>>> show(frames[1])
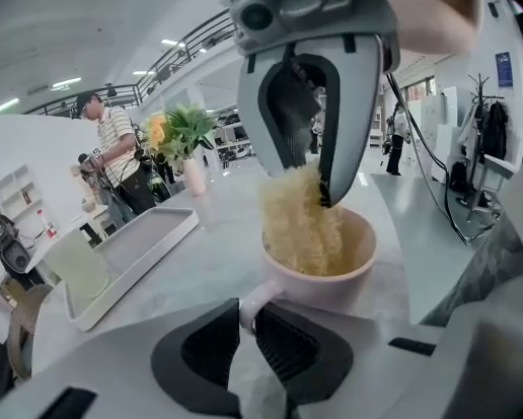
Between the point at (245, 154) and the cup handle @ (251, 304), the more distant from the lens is the point at (245, 154).
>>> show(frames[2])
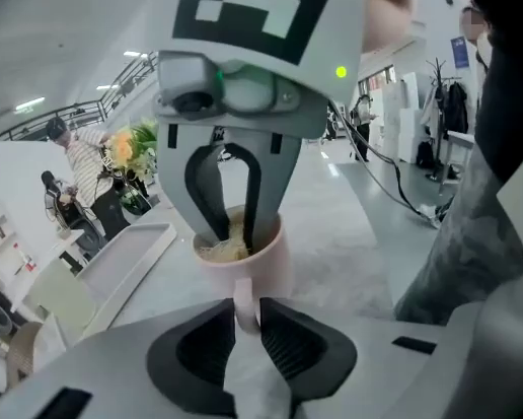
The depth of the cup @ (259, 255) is 10.6 cm.
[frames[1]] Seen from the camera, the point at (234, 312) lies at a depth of 8.9 cm.
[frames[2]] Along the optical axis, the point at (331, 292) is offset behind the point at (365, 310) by 2.6 cm.
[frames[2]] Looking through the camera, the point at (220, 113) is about 9.6 cm away.
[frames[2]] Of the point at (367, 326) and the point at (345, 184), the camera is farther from the point at (345, 184).
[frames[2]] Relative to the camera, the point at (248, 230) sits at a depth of 12.7 cm.
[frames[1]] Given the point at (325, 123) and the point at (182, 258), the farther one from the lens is the point at (182, 258).
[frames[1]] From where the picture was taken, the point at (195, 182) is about 49.5 cm away.
